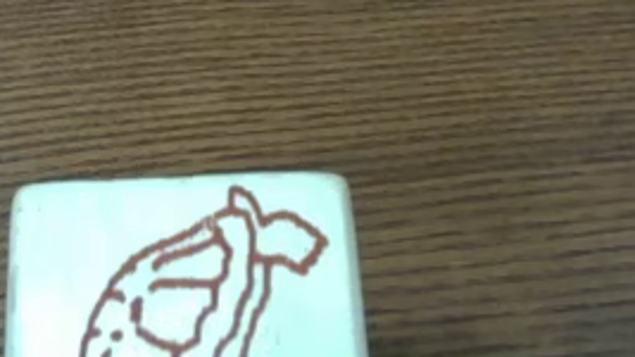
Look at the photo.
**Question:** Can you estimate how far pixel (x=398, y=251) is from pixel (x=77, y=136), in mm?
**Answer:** 59 mm

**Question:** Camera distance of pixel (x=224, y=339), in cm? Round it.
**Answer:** 6 cm

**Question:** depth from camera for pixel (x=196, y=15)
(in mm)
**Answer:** 147 mm

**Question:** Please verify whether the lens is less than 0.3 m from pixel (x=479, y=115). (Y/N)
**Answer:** Y

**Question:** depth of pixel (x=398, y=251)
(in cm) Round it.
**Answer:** 13 cm

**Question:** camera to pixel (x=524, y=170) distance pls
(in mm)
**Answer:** 140 mm

